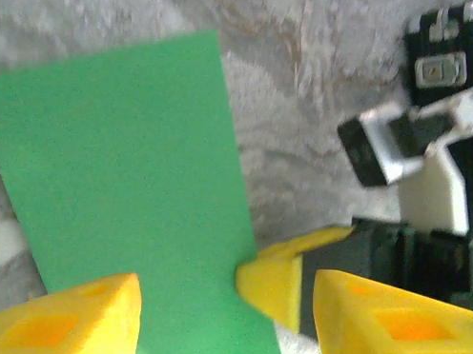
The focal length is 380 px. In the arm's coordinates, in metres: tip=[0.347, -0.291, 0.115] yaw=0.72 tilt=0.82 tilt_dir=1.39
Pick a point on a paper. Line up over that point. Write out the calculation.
Paper: pixel (120, 189)
Spot straight below the gripper: (87, 233)
Offset right in the image ≈ 0.015 m
Offset up in the image ≈ 0.019 m
Image right, in the arm's axes = (cos(yaw), sin(yaw)) = (cos(0.72), sin(0.72)) = (0.752, 0.659)
Image up, in the arm's axes = (-sin(yaw), cos(yaw)) = (-0.659, 0.752)
Move = offset right · image right + offset up · image up = 0.015 · (0.752, 0.659) + 0.019 · (-0.659, 0.752) = (-0.001, 0.024) m
Goal = tip + move = (0.347, -0.291) + (-0.001, 0.024) = (0.346, -0.267) m
Distance to move = √((-0.001)² + 0.024²) = 0.024 m
Lined up to begin with (within 0.02 m)? 0.024 ≥ 0.02, so no
